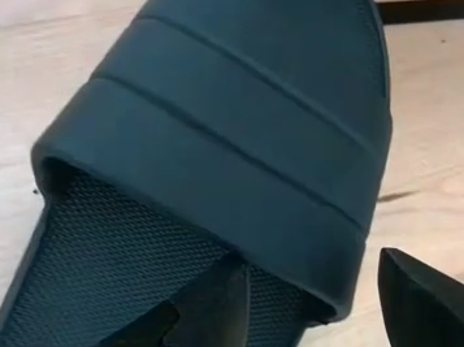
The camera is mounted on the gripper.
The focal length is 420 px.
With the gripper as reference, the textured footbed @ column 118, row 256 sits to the left.
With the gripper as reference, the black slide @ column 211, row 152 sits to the left.
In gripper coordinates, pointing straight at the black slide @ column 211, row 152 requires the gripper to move up.
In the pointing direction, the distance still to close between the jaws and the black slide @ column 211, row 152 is 0.5 cm.
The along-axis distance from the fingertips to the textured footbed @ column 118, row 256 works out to 1.3 cm.
